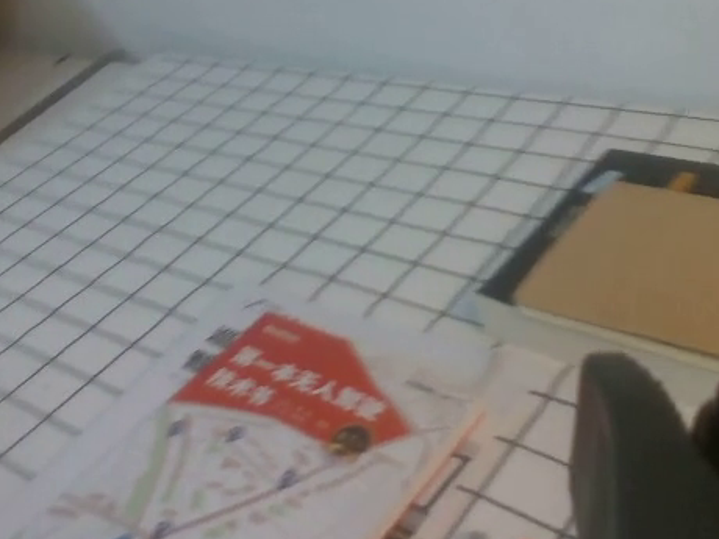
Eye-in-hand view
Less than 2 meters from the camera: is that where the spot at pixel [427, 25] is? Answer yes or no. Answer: yes
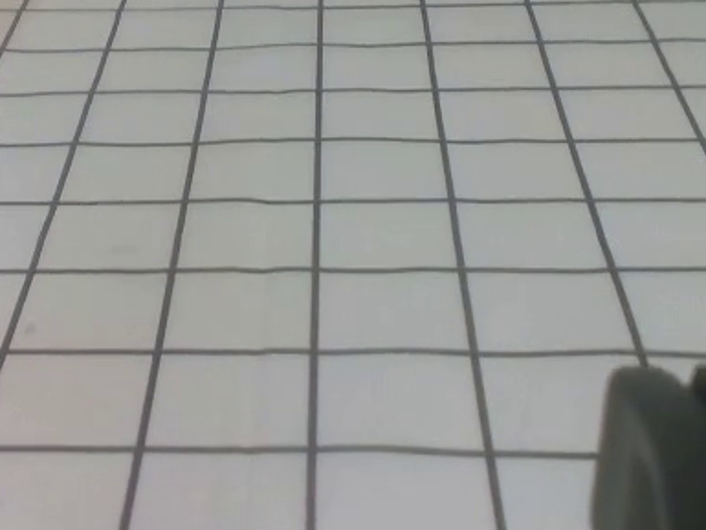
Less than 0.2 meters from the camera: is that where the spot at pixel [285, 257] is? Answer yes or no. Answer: no
